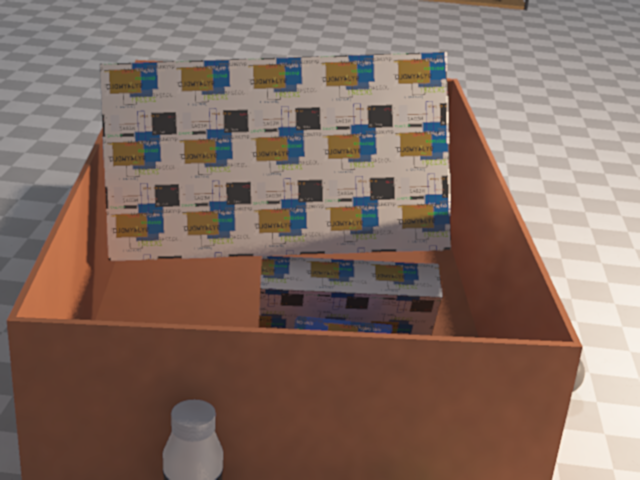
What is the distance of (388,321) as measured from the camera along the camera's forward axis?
36.21 inches

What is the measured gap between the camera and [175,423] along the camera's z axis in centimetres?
66.2

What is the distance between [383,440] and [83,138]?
841 mm

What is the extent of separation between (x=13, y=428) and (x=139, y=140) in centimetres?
27.9

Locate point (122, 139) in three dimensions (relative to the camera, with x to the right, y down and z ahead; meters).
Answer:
(-0.183, -0.093, 0.896)

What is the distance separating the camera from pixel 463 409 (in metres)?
0.704

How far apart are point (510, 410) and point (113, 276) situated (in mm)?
509

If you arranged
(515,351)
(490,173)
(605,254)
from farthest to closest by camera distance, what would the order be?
(605,254)
(490,173)
(515,351)

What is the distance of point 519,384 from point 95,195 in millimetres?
460

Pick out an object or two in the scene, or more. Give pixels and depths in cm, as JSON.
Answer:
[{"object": "bottle", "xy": [193, 444], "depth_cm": 66.5}]

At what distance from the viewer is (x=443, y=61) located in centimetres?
88.8

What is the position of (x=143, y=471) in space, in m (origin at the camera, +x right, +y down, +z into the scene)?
(-0.132, 0.173, 0.724)

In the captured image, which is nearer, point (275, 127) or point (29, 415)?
point (29, 415)

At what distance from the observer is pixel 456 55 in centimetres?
190.8

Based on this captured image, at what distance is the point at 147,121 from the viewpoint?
89.5 cm

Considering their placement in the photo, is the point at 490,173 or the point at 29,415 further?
the point at 490,173

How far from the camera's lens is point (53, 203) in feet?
3.958

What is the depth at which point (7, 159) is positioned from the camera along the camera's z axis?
1.316m
